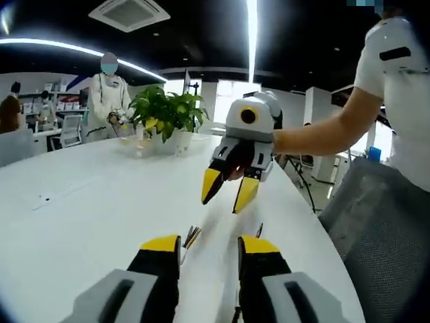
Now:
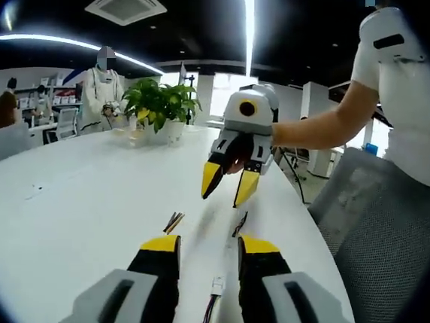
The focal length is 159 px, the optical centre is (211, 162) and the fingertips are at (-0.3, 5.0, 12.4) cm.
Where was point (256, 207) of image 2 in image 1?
[258, 213]
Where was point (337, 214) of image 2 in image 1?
[343, 218]
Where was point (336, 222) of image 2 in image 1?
[342, 227]
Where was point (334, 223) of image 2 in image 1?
[341, 228]
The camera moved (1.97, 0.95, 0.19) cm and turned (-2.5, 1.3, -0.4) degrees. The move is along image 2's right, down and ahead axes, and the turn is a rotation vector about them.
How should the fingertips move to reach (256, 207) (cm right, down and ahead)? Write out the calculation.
Same point in image 1: (258, 213)
Lens distortion: small
Corrected for the turn = (258, 213) rotated by (2.5, -1.3, 0.4) degrees = (253, 205)
Disparity in x = 253 - 256 = -3 px, too small to triangulate
Depth by eye ≈ 29.6 cm
Right of the camera ≈ 9.0 cm
Down from the camera ≈ 8.9 cm
From the fingertips = (right, down, depth) - fingertips = (9.0, 8.9, 29.6) - (-0.3, 5.0, 12.4) = (9.3, 3.9, 17.2) cm
Between the fingers? no
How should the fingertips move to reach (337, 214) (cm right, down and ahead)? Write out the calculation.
Same point in image 1: (343, 218)
Lens distortion: too large to triangulate
Depth by eye ≈ 21.9 cm
Right of the camera ≈ 24.2 cm
Down from the camera ≈ 9.9 cm
From the fingertips = (right, down, depth) - fingertips = (24.2, 9.9, 21.9) - (-0.3, 5.0, 12.4) = (24.5, 4.9, 9.5) cm
Between the fingers? no
